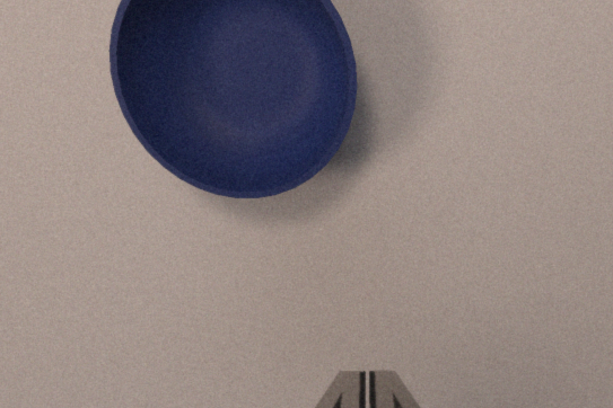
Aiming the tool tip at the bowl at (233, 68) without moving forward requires 0.058 metres left and 0.074 metres up.
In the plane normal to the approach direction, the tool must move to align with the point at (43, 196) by 0.166 metres left and 0.013 metres up.
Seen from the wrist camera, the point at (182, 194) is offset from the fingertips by 0.090 metres left.
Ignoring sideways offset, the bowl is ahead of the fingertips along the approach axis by 0.130 metres.
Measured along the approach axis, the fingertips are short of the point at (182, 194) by 0.154 metres.
